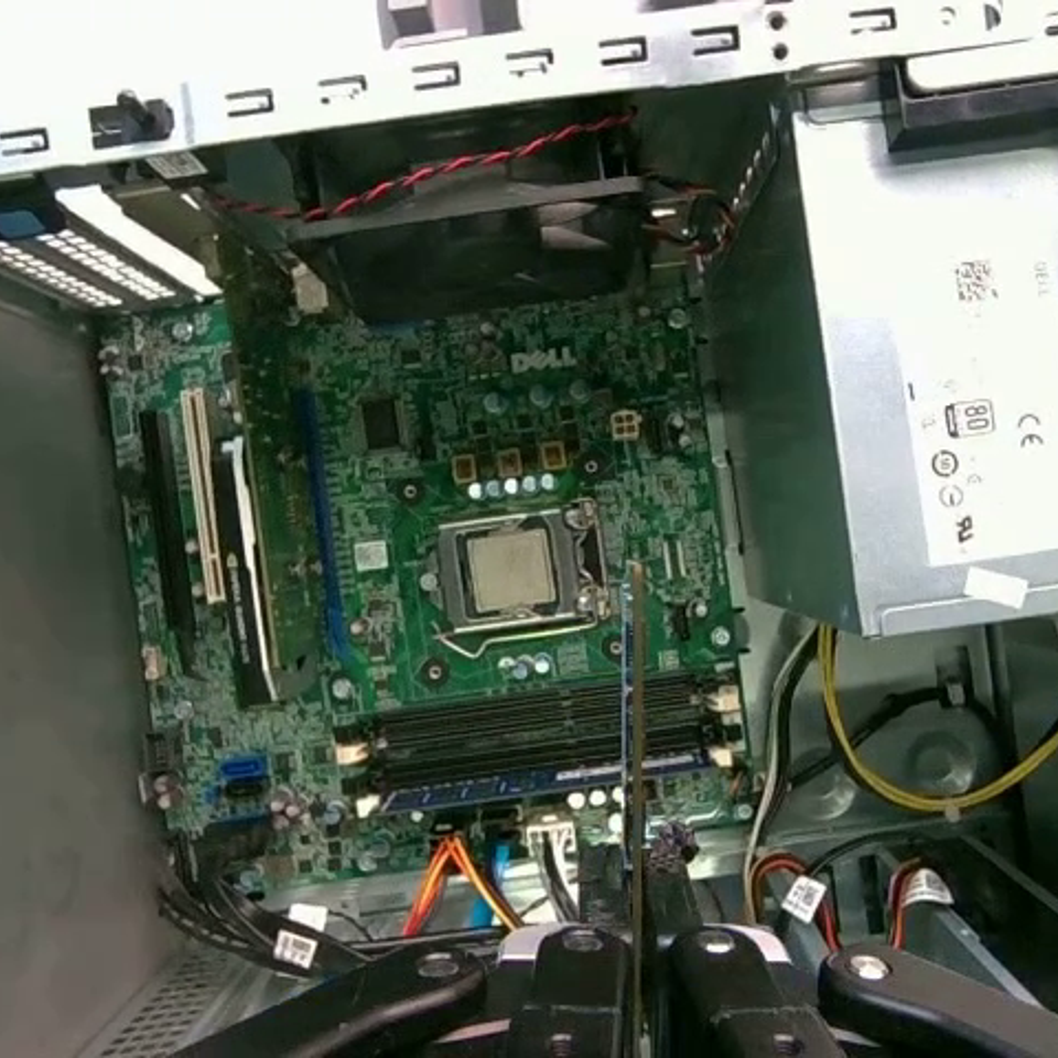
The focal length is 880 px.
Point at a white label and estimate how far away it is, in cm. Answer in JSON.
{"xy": [984, 342], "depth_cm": 21.8}
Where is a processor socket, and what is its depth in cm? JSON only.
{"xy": [519, 571], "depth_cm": 35.4}
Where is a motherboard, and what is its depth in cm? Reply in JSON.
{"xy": [386, 527], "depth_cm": 35.9}
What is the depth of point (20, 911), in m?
0.272
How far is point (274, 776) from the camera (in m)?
0.358
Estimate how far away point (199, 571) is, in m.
0.353
